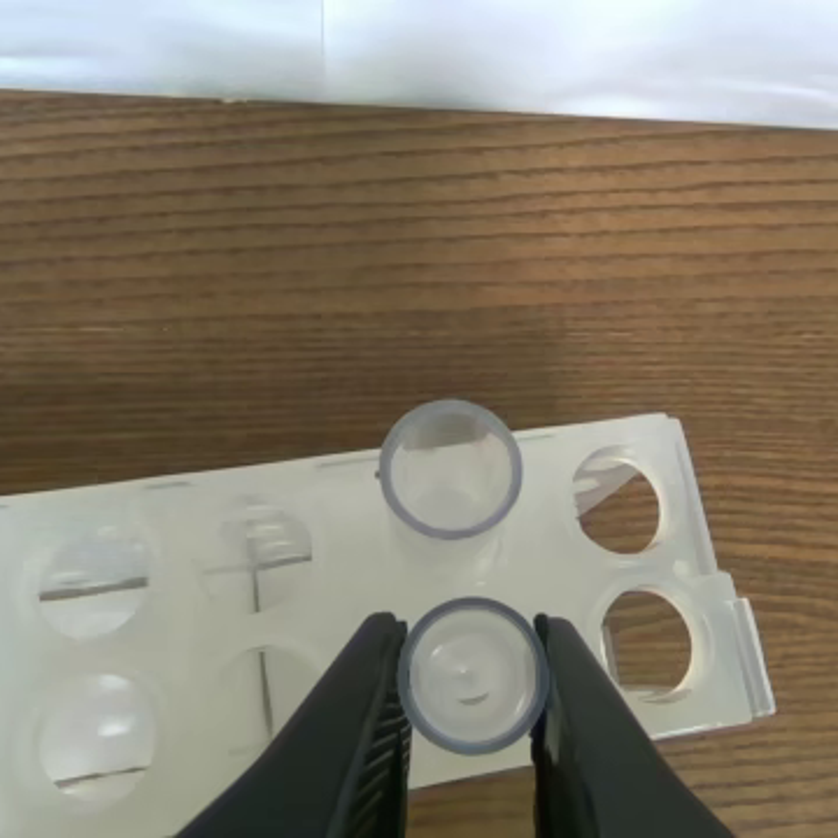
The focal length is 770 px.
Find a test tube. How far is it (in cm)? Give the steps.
Position in the image: (452, 457)
Edge pixels: (450, 401), (450, 552)
Apparent span = 552 - 401 = 151 px
Real span: about 2.5 cm
Depth = focal length * real span / apparent span = 770 * 2.5 / 151 = 12.7 cm
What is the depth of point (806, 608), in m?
0.227
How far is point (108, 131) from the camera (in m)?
0.247
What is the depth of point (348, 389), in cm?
22.9
